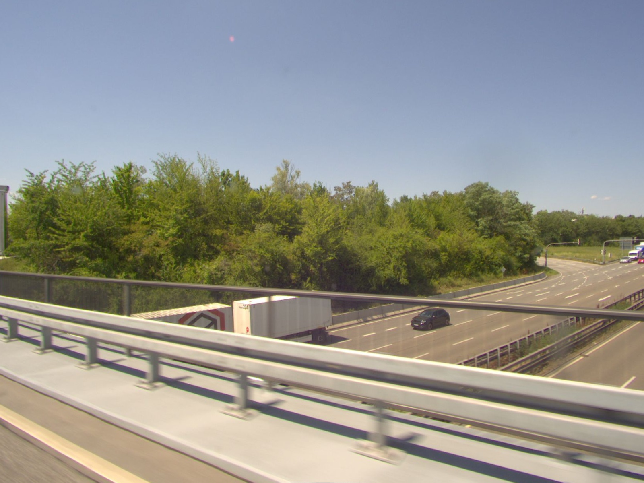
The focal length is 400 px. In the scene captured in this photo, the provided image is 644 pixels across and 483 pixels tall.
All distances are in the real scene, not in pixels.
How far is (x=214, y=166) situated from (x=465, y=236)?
36.2 m

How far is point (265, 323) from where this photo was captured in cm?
2816

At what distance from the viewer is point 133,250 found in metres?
35.2

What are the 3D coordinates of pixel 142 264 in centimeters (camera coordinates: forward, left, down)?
(3402, 1544, 189)

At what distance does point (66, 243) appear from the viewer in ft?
106

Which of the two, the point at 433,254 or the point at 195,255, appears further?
the point at 433,254

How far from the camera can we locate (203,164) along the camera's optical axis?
129 feet

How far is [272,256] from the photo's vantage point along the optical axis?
36.6 meters

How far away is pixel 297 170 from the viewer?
190 feet

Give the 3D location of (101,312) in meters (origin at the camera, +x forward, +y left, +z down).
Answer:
(5.61, 3.14, 0.97)

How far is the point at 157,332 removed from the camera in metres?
23.4

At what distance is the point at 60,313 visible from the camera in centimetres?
518

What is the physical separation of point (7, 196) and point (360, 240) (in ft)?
122

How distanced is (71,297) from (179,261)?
3064cm

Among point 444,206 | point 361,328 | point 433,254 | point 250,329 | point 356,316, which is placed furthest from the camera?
point 444,206

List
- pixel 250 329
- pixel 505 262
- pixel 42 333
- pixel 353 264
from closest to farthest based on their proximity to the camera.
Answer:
pixel 42 333 → pixel 250 329 → pixel 353 264 → pixel 505 262

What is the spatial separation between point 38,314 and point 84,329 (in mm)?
1506

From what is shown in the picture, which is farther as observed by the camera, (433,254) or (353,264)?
(433,254)

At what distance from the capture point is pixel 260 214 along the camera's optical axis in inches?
1688

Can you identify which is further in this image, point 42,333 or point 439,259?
point 439,259

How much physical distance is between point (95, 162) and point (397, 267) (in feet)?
109

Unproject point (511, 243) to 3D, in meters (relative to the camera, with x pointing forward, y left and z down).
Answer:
(69.59, -33.41, 0.33)

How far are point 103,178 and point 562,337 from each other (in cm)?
4218
